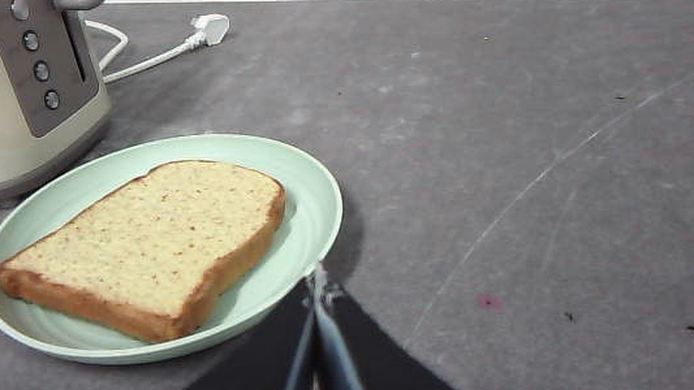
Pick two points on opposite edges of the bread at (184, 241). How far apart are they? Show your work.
Actual size ~ 13.6 cm
Opposite edges: (68, 315), (278, 182)
Size in pixels = sqrt((278 - 68)**2 + (315 - 182)**2) = 249 px
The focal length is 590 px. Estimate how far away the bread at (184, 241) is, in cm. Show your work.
Depth = focal length * actual size / size in pixels = 590 * 13.6 / 249 = 32.2 cm
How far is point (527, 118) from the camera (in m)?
0.44
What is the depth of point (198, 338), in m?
0.26
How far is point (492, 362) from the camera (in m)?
0.26
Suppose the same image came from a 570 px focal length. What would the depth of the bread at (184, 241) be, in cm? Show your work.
Depth = focal length * actual size / size in pixels = 570 * 13.6 / 249 = 31.1 cm
